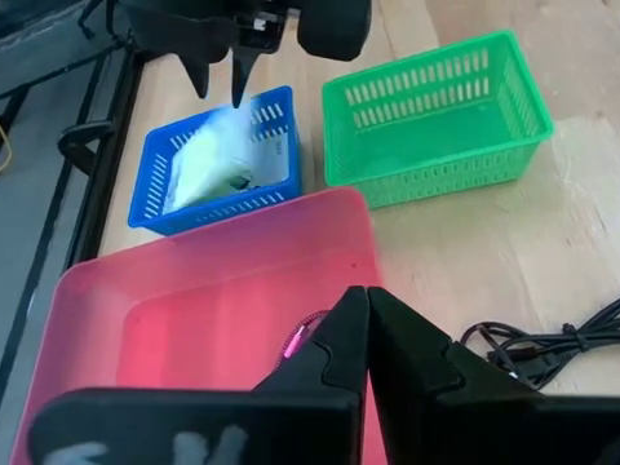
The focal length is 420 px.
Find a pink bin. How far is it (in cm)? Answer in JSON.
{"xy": [178, 310], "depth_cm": 35.9}
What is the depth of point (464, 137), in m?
0.350
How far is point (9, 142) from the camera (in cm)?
251.0
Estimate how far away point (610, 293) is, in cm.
25.7
